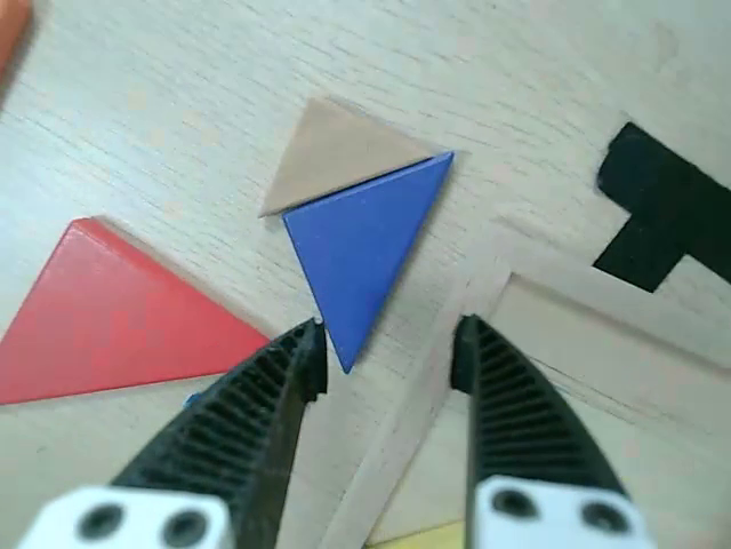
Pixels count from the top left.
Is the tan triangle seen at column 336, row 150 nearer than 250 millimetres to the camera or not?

Yes

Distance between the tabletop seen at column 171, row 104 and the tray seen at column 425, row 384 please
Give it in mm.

Roughly 106 millimetres

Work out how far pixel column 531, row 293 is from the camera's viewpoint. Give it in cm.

Roughly 14.7 centimetres

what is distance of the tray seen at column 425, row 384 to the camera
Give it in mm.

Roughly 150 millimetres

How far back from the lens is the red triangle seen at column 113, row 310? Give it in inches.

Roughly 5.9 inches

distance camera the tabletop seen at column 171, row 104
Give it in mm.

Roughly 143 millimetres

